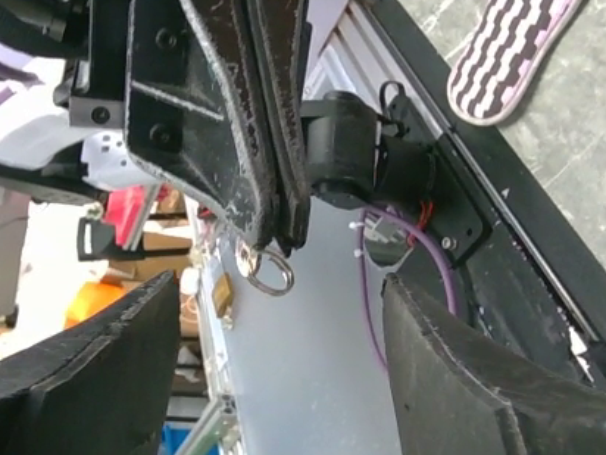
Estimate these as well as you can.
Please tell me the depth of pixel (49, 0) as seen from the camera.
Looks like 221 mm.
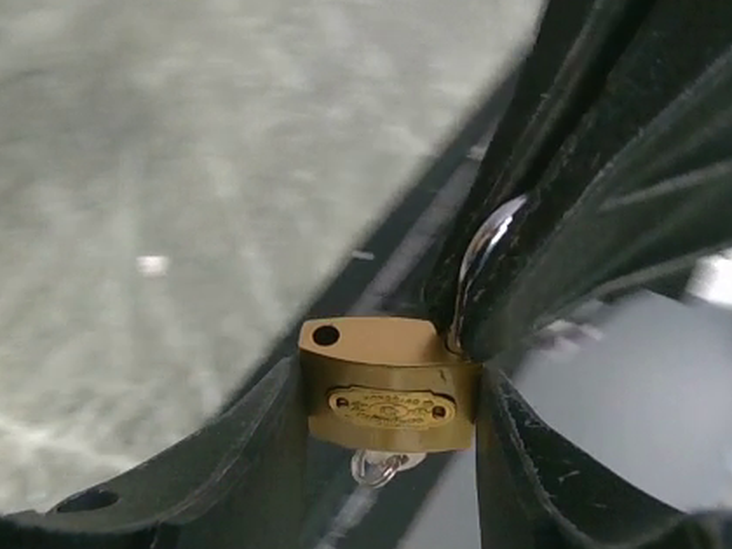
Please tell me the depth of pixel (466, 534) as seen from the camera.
Looks like 451 mm.
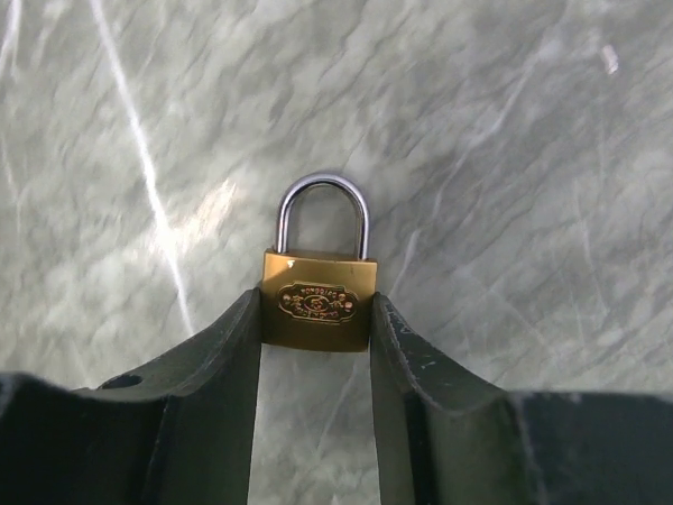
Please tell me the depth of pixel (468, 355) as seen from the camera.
Looks like 158 mm.
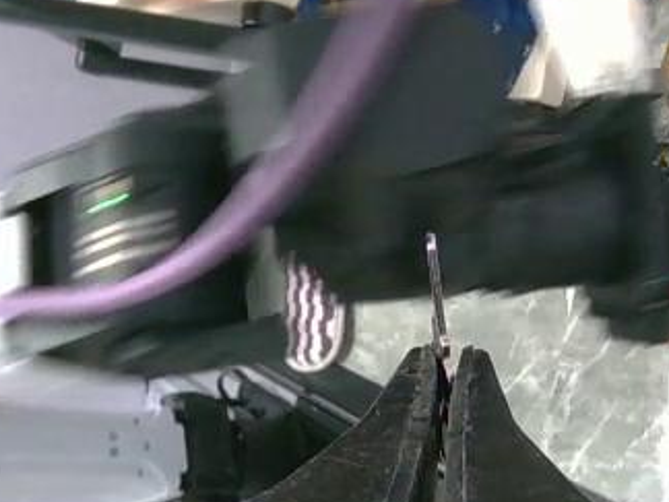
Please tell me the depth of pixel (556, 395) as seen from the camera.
Looks like 505 mm.
